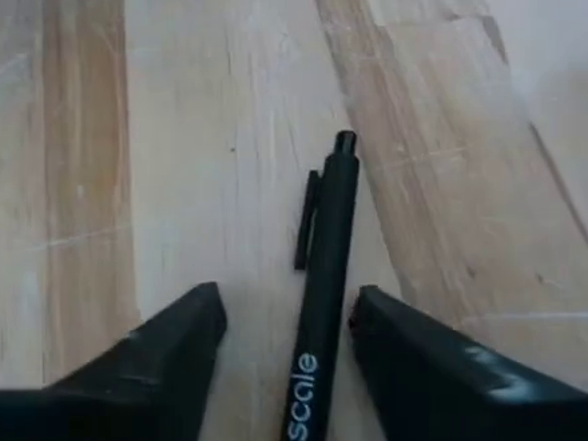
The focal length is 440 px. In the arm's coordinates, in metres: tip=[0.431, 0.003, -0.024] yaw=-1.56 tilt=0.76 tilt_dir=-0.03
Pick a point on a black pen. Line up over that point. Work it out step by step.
Black pen: pixel (320, 309)
Where the gripper would land: (287, 305)
Offset right in the picture ≈ 0.003 m
Offset up in the picture ≈ -0.007 m
Picture right, in the arm's axes = (cos(yaw), sin(yaw)) = (cos(-1.56), sin(-1.56)) = (0.011, -1.000)
Picture up, in the arm's axes = (-sin(yaw), cos(yaw)) = (1.000, 0.011)
Move = offset right × picture right + offset up × picture up = 0.003 × (0.011, -1.000) + (-0.007) × (1.000, 0.011) = (-0.007, -0.003) m
Target = tip + move = (0.431, 0.003) + (-0.007, -0.003) = (0.424, 0.000) m
Distance to move = √((-0.007)² + (-0.003)²) = 0.008 m
Already lined up (within 0.02 m)? 0.008 < 0.02, so yes
